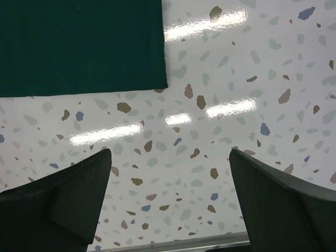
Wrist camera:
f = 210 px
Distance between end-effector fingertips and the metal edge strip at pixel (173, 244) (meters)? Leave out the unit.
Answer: 0.315
